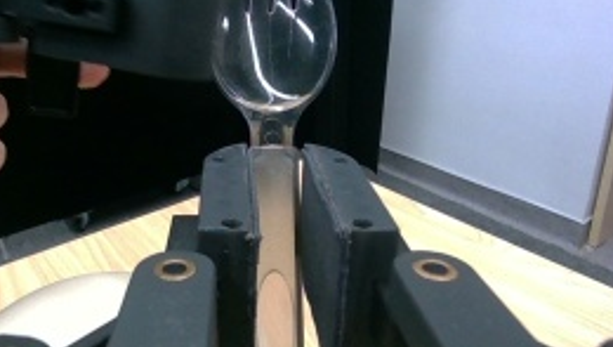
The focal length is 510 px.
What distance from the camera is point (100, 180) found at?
4.511 ft

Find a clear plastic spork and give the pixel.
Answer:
[274, 31]

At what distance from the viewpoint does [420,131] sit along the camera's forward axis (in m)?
1.909

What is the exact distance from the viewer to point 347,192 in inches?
3.39

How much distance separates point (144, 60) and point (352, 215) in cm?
6.0

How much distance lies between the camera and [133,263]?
0.537 m

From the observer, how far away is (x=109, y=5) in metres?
0.103

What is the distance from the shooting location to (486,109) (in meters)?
1.689

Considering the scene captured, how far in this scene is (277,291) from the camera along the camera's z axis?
8.7 cm

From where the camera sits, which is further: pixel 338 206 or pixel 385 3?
pixel 385 3

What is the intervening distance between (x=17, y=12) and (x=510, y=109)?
1.675 meters

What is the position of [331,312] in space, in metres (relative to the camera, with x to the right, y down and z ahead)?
(0.003, 0.021, 0.080)

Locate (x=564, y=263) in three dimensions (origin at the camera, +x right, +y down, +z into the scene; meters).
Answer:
(0.697, 0.244, 1.521)

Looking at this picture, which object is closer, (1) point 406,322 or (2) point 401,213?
(1) point 406,322

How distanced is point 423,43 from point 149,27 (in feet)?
5.839

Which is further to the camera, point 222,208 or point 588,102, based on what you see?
point 588,102

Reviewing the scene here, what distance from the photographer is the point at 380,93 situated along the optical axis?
69.31 inches

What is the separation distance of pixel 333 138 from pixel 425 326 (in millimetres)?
1725
